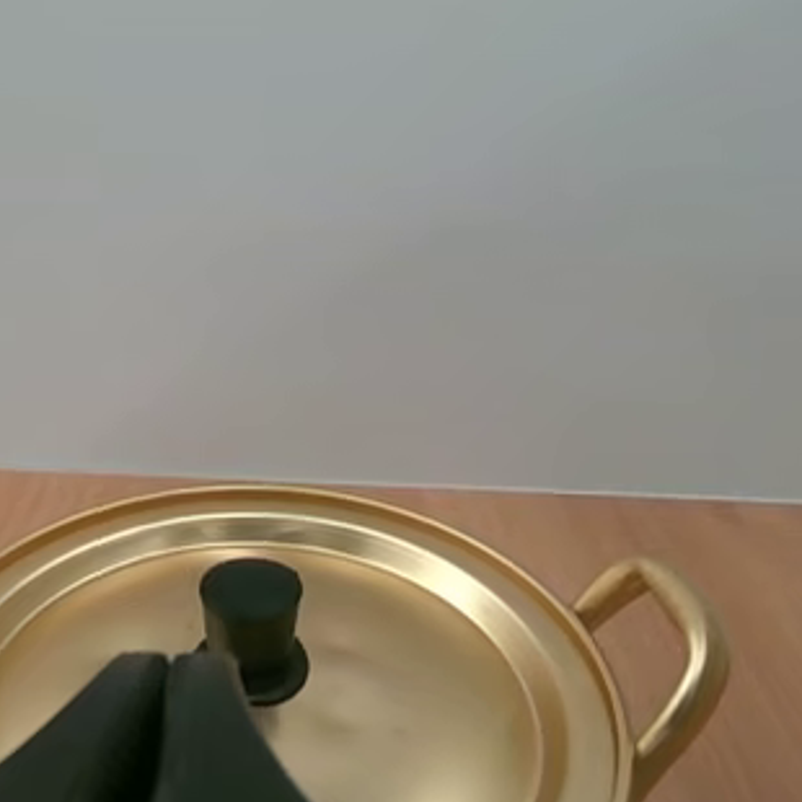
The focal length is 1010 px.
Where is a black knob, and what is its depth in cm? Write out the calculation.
Position in the image: (252, 617)
Edges: (247, 561), (260, 705)
Size in pixels = sqrt((260 - 247)^2 + (705 - 561)^2) = 145 px
True size ≈ 3.2 cm
Distance = focal length * true size / size in pixels = 1010 * 3.2 / 145 = 22.3 cm
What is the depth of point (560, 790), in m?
0.204
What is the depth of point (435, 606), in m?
0.257
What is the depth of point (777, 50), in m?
0.355
